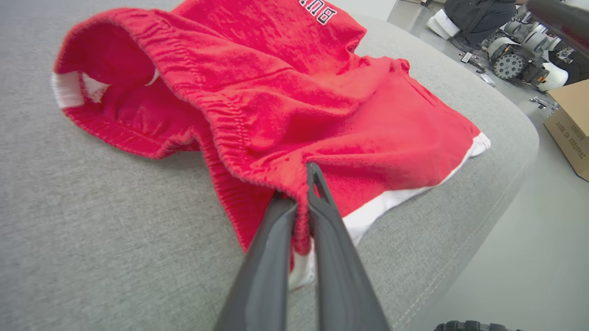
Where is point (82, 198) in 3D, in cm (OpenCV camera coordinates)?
(-10.8, 2.0, 11.0)

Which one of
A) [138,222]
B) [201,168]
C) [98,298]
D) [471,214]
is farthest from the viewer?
[471,214]

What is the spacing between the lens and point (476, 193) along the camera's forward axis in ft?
0.724

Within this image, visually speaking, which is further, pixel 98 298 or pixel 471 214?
pixel 471 214

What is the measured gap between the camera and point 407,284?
0.146 metres

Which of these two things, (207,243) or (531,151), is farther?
(531,151)

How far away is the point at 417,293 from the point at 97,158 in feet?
0.704

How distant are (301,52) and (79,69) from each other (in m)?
0.170

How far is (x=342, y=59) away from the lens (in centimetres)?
24.2

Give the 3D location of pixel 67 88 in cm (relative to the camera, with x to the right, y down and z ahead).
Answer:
(-13.7, -4.3, 12.8)

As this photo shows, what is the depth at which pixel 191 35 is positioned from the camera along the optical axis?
0.131 metres

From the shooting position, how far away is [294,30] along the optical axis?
0.213 metres

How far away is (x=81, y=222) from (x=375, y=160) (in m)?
0.175

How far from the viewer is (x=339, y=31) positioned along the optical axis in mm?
233

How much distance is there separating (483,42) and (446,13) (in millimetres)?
494

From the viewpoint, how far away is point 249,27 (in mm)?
196

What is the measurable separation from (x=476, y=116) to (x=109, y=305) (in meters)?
0.428

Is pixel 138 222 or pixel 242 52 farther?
pixel 242 52

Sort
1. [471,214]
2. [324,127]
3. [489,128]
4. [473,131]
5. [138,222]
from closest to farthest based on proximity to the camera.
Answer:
1. [138,222]
2. [324,127]
3. [471,214]
4. [473,131]
5. [489,128]

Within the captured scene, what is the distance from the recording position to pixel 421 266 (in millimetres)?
156

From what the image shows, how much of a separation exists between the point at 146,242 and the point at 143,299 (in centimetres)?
2.5

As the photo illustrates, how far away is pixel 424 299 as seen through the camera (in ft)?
0.478

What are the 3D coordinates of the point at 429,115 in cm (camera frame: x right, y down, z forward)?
(15.0, -4.8, 24.7)
